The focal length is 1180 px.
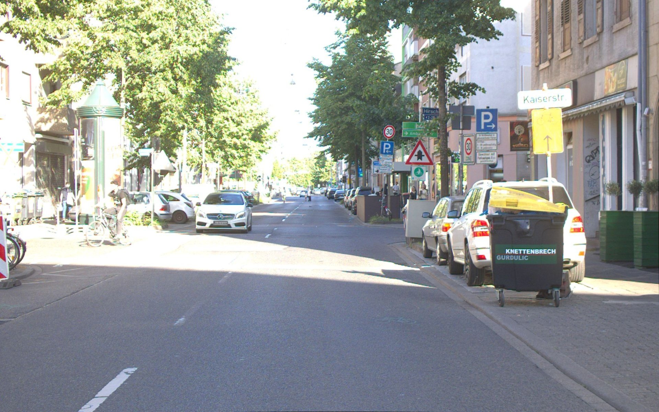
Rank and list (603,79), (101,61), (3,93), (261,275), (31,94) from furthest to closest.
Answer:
(31,94), (101,61), (3,93), (603,79), (261,275)

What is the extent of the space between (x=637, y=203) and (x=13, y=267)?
1360 cm

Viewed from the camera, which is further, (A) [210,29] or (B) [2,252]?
(A) [210,29]

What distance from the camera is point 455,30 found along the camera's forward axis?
27.8 metres

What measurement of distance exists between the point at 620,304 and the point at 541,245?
132 cm

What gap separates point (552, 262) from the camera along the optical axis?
15.3 m

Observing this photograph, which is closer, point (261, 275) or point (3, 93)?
point (261, 275)

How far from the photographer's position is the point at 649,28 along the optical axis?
79.5 ft

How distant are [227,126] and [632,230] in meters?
48.4

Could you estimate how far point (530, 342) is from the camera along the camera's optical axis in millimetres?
12328

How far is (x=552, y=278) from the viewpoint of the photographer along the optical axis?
1526 cm

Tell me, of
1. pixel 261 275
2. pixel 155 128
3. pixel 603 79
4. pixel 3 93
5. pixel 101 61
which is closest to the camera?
pixel 261 275

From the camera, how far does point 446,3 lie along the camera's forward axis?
93.4 feet

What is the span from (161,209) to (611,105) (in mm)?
24449

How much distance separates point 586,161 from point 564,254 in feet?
50.5

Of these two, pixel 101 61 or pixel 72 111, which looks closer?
pixel 101 61

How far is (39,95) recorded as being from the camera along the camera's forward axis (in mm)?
52105

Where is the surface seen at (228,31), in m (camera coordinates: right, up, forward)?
(-3.76, 6.48, 44.89)

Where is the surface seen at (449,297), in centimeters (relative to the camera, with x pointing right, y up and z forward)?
(183, -142, 1759)

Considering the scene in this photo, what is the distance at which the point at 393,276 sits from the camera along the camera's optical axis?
852 inches

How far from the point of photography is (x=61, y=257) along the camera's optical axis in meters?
27.2

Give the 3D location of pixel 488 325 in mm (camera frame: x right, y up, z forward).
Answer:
(1910, -1455, 13966)

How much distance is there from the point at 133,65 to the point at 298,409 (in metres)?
37.7
